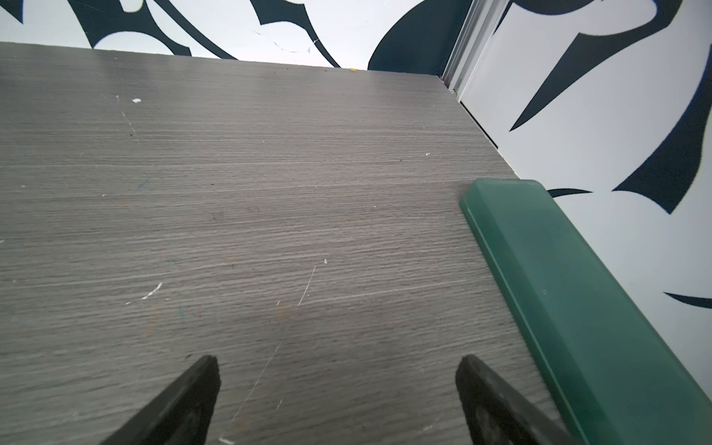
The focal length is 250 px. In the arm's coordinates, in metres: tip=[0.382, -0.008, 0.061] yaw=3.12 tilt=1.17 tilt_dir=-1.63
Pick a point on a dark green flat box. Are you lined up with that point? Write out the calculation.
Dark green flat box: at (577, 308)
Where the gripper would land if lowered vertically: (327, 391)
Error right in the image ≈ 0.154 m
Error up in the image ≈ 0.039 m
Image right, in the arm's axes = (cos(yaw), sin(yaw)) = (cos(3.12), sin(3.12)) = (-1.000, 0.022)
Image up, in the arm's axes = (-sin(yaw), cos(yaw)) = (-0.022, -1.000)
Move = error right × image right + error up × image up = 0.154 × (-1.000, 0.022) + 0.039 × (-0.022, -1.000) = (-0.155, -0.036) m
Goal = tip + move = (0.382, -0.008) + (-0.155, -0.036) = (0.227, -0.044) m
Length of the move = √((-0.155)² + (-0.036)²) = 0.159 m
Lined up (within 0.02 m)? 0.159 ≥ 0.02, so no
